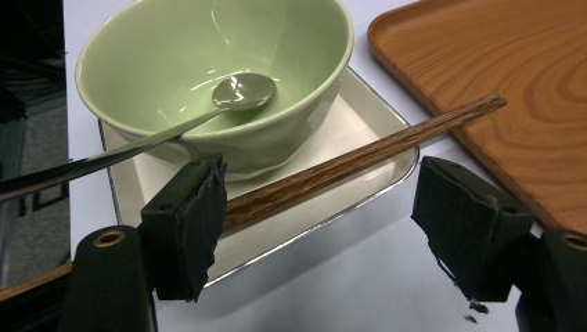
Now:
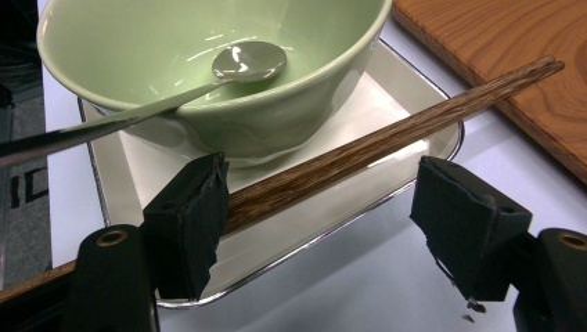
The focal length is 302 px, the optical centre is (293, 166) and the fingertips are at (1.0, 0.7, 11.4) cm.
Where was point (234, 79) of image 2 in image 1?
[230, 108]
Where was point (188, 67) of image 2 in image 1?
[192, 95]
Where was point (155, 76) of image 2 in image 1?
[164, 103]
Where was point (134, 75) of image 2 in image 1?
[147, 102]
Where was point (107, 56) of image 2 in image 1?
[125, 87]
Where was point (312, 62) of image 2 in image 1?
[296, 93]
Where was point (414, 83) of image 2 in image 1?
[382, 113]
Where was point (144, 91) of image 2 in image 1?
[154, 115]
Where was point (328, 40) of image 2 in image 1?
[309, 75]
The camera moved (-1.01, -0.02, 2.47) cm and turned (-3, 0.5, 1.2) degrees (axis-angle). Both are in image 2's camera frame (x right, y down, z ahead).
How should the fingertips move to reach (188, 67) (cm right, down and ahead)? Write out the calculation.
Match in image 1: (192, 95)
Lens distortion: small
With the camera's turn undone = (192, 95) rotated by (3, -0.5, -1.2) degrees = (186, 80)
Shift in y = 80 − 67 = 13 px
Pixels from centre = 80 − 166 = -86 px
Depth = (focal length × move down − pixels from centre × move ahead) / shift = (302 × (-0.02) − (-86) × 2.47) / 13 = (-6.04 − (-212.42)) / 13 = 206.38 / 13 = 15.9 cm
Right of the camera = (x − centre x) × depth / focal length = (188 − 293) × 15.9 / 302 = -5.5 cm
Down from the camera = (y − centre y) × depth / focal length = (67 − 166) × 15.9 / 302 = -5.2 cm
Offset = (right, down, depth) − fingertips = (-5.5, -5.2, 15.9) − (1.0, 0.7, 11.4) = (-6.5, -5.9, 4.5) cm
Between the fingers? no
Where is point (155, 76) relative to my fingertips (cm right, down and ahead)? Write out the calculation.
Match in image 1: (164, 103)
Lens distortion: small
With the camera's turn undone = (164, 103) rotated by (3, -0.5, -1.2) degrees = (158, 89)
Shift in y = 89 − 76 = 13 px
Pixels from centre = 89 − 166 = -77 px
Depth = (focal length × move down − pixels from centre × move ahead) / shift = (302 × (-0.02) − (-77) × 2.47) / 13 = (-6.04 − (-190.19)) / 13 = 184.15 / 13 = 14.2 cm
Right of the camera = (x − centre x) × depth / focal length = (155 − 293) × 14.2 / 302 = -6.5 cm
Down from the camera = (y − centre y) × depth / focal length = (76 − 166) × 14.2 / 302 = -4.2 cm
Offset = (right, down, depth) − fingertips = (-6.5, -4.2, 14.2) − (1.0, 0.7, 11.4) = (-7.5, -4.9, 2.8) cm
Between the fingers? no
